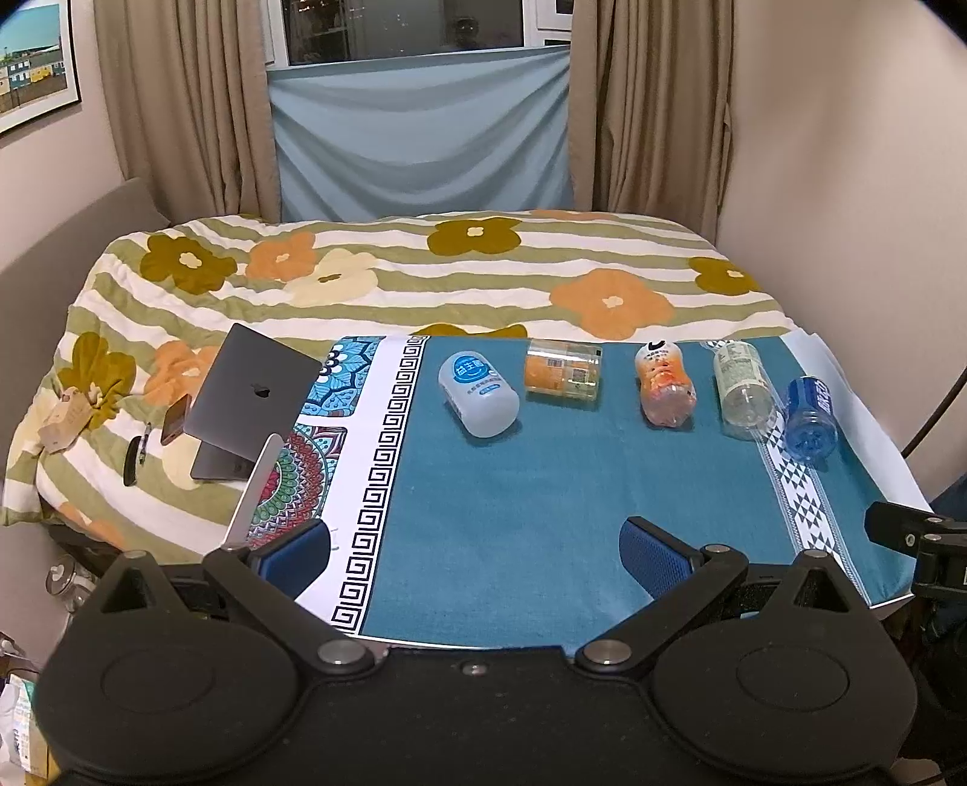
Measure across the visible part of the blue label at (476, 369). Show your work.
Real size ≈ 3.8 cm
Edges: (453, 369), (490, 369)
Size in pixels = 490 − 453 = 37 px
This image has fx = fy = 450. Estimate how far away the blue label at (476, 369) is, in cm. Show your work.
Distance = focal length × real size ÷ size in pixels = 450 × 3.8 ÷ 37 = 46.2 cm
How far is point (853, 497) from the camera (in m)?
0.371
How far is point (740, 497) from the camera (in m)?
0.395
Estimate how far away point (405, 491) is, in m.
0.427
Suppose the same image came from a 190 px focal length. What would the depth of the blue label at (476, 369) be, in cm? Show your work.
Distance = focal length × real size ÷ size in pixels = 190 × 3.8 ÷ 37 = 19.5 cm
